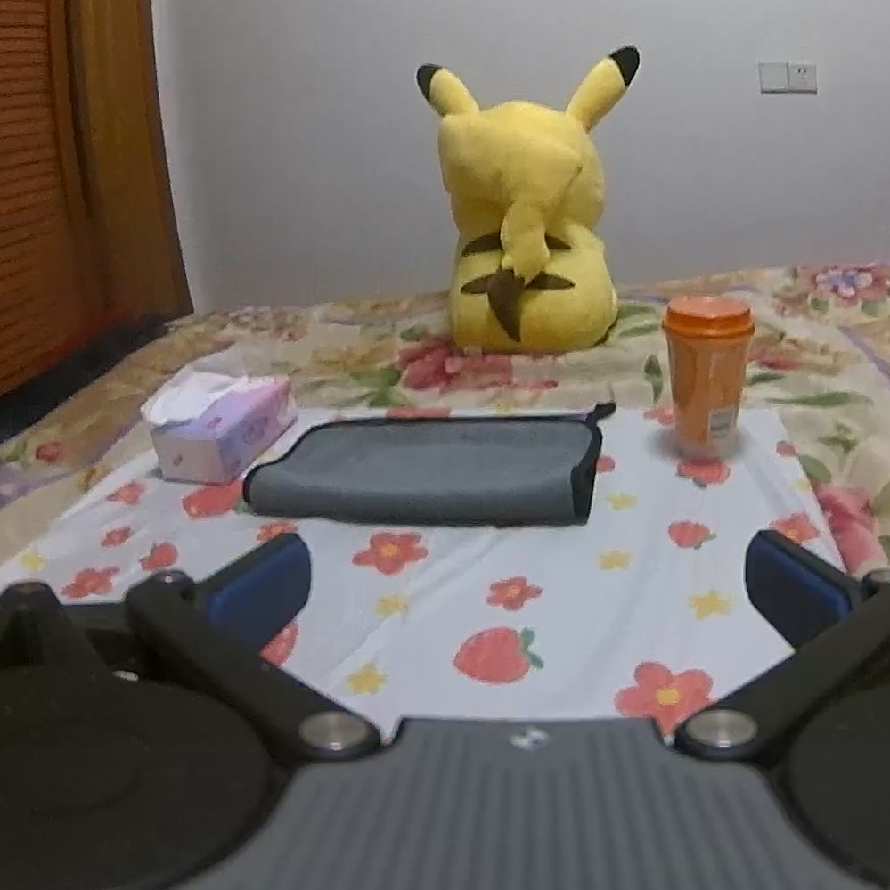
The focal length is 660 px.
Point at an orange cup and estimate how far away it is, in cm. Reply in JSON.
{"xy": [708, 330], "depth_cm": 53.3}
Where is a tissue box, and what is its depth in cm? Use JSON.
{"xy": [208, 451], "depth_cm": 57.7}
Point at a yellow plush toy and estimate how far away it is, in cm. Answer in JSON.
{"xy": [520, 169], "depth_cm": 82.0}
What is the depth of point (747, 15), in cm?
157.6
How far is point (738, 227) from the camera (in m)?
1.810
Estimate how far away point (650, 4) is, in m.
1.605
